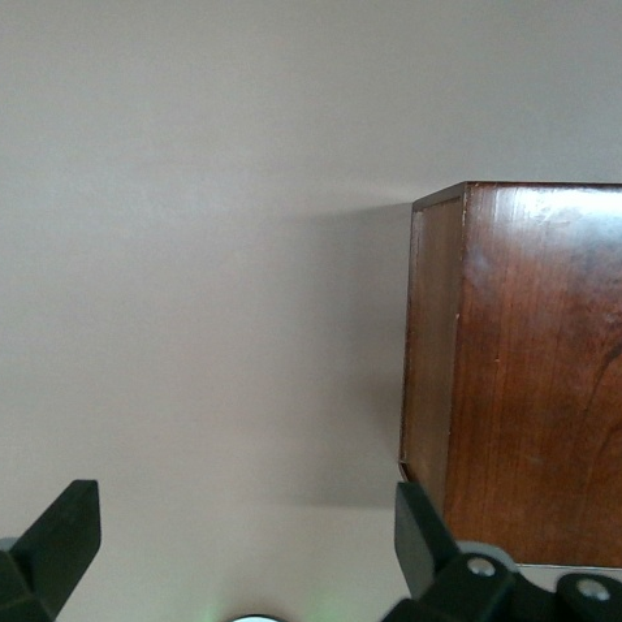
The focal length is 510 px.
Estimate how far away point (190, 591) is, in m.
0.717
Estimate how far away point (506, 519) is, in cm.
45.4
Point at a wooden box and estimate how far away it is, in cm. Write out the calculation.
Location: (548, 409)
Edge pixels: (545, 184), (545, 562)
Size in the image = 562 - 184 = 378 px
True size ~ 33.8 cm
Depth = focal length * true size / size in the image = 510 * 33.8 / 378 = 45.6 cm
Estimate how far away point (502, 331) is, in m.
0.431
